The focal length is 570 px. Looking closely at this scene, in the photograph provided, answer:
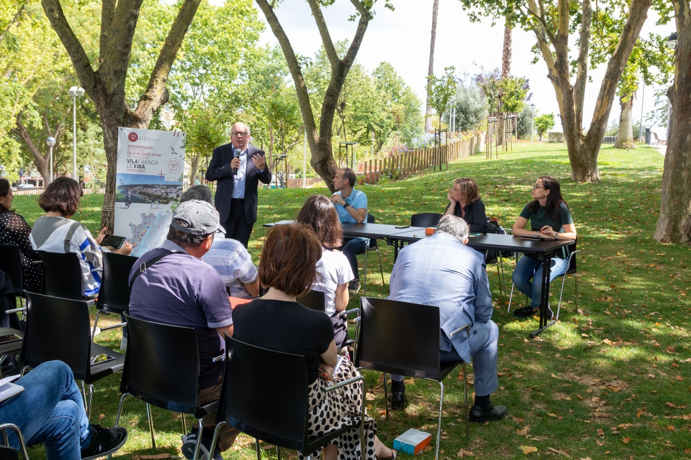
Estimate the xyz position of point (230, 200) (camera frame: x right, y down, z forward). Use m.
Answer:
(-1.34, -0.34, 6.61)

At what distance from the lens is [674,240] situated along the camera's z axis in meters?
9.42

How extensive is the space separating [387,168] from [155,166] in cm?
1473

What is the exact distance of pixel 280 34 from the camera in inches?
430

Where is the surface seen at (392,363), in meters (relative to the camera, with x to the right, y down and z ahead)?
(0.29, 0.82, 3.45)

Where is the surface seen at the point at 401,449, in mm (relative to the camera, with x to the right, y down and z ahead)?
(340, 1325, 3424)

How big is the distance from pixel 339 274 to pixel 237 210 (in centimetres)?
336

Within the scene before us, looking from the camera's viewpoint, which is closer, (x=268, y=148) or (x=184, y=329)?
(x=184, y=329)

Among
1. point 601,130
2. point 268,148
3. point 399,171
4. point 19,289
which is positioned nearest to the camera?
point 19,289

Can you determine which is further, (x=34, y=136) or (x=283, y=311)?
(x=34, y=136)

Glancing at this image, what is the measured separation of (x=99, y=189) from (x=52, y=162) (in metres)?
3.52

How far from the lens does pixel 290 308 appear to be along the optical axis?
2.48 meters

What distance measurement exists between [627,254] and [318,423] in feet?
25.8

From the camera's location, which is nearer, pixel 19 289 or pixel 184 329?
pixel 184 329

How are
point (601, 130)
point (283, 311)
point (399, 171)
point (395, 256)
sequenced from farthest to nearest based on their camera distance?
point (399, 171) → point (601, 130) → point (395, 256) → point (283, 311)

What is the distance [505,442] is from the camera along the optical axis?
3555 millimetres

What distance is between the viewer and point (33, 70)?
81.7 ft

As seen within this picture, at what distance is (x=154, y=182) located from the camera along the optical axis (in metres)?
7.33

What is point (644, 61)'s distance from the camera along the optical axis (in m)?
18.4

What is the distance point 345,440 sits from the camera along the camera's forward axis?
2.86 m

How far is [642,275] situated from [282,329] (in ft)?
22.4

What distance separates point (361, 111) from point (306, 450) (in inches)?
1534

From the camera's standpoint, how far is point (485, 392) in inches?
149
